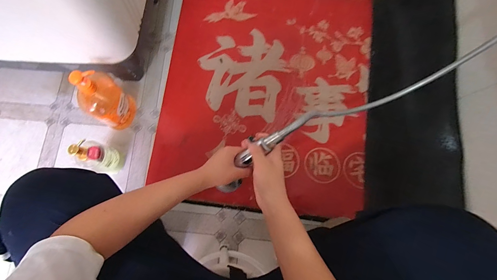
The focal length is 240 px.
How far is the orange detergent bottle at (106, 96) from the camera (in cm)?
66.9
